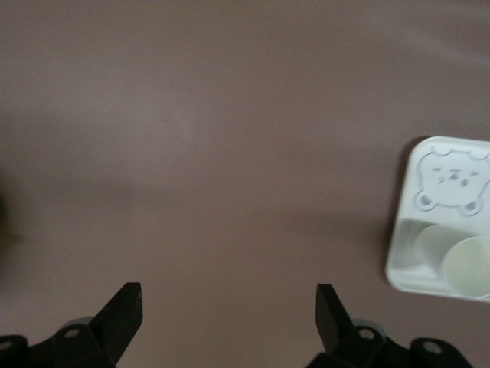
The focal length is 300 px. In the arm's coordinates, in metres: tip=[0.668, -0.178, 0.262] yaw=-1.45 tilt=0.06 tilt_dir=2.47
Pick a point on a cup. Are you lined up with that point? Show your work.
Cup: pixel (456, 253)
Where the gripper would land: (248, 206)
Error right in the image ≈ 0.241 m
Error up in the image ≈ -0.040 m
Image right, in the arm's axes = (cos(yaw), sin(yaw)) = (cos(-1.45), sin(-1.45)) = (0.121, -0.993)
Image up, in the arm's axes = (-sin(yaw), cos(yaw)) = (0.993, 0.121)
Move = error right * image right + error up * image up = 0.241 * (0.121, -0.993) + (-0.040) * (0.993, 0.121) = (-0.011, -0.244) m
Target = tip + move = (0.668, -0.178) + (-0.011, -0.244) = (0.657, -0.422) m
Distance to move = sqrt((-0.011)^2 + (-0.244)^2) = 0.244 m
Lined up (within 0.02 m)? 0.244 >= 0.02, so no
